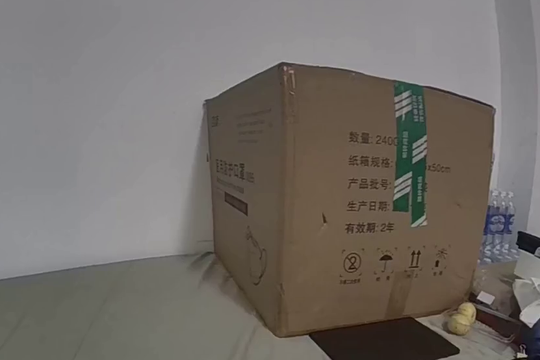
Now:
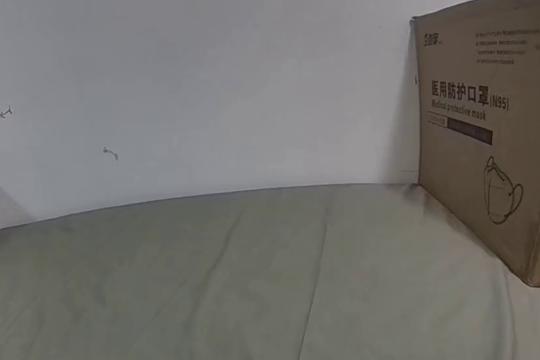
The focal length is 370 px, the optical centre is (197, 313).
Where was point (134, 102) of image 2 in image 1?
out of view
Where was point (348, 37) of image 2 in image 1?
[143, 124]
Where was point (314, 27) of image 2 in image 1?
[113, 118]
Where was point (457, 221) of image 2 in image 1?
[231, 285]
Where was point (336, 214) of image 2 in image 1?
[119, 289]
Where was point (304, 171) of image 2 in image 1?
[106, 249]
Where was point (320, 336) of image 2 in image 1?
out of view
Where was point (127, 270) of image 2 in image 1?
out of view
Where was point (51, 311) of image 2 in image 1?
out of view
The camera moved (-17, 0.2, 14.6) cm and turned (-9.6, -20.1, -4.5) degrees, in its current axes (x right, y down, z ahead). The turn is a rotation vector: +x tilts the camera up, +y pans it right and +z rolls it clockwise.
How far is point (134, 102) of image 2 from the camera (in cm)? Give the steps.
Match in image 1: out of view, so can't triangulate
Estimated depth ~ 93.8 cm
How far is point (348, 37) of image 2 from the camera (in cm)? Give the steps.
Match in image 1: (143, 124)
Lens distortion: too large to triangulate
Estimated depth ~ 74.3 cm
